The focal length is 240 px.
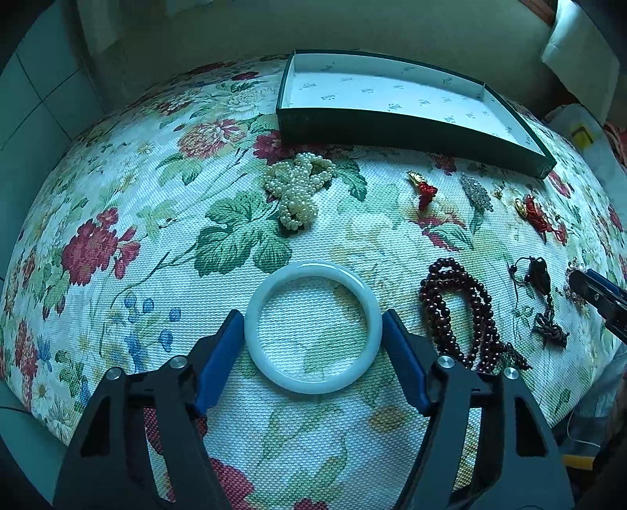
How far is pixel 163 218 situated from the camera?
0.155 metres

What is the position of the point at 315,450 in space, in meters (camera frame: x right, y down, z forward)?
(0.001, 0.098, 0.090)

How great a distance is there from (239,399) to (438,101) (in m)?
0.382

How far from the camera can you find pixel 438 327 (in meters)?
0.111

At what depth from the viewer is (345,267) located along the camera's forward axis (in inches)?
5.42

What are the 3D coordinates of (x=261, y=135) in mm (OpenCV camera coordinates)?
(-47, -107, 199)

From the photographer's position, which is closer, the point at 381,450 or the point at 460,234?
the point at 381,450

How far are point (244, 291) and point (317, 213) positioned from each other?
0.065m

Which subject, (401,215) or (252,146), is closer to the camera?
(401,215)

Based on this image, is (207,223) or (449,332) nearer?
(449,332)

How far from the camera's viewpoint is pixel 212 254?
14.1cm

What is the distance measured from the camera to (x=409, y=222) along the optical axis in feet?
0.504

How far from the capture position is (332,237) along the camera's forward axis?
0.147 m

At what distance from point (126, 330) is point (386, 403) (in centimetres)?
16.0

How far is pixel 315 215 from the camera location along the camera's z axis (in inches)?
5.75

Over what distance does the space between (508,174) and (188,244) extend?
309 millimetres

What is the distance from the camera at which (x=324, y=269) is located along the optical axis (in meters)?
0.130

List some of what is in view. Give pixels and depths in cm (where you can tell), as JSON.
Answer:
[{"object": "box", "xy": [412, 128], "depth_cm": 16.8}, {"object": "white bangle", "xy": [313, 326]}]
